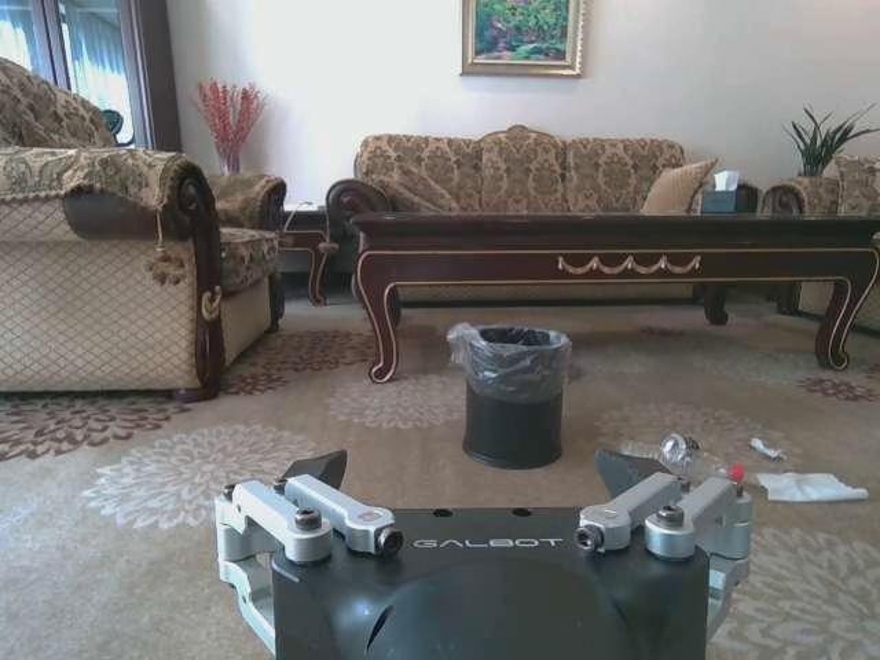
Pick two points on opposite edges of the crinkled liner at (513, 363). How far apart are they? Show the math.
Physical size ≈ 24.8 cm
Edges: (452, 360), (566, 367)
Apparent size = √((566 - 452)² + (367 - 360)²) = 114 px
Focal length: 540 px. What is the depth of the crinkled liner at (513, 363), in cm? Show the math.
Distance = focal length · physical size / apparent size = 540 · 24.8 / 114 = 117.5 cm
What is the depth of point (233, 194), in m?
2.099
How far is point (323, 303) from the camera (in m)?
2.965
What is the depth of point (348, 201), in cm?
270.7
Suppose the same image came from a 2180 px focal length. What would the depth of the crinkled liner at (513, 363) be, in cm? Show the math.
Distance = focal length · physical size / apparent size = 2180 · 24.8 / 114 = 474.2 cm
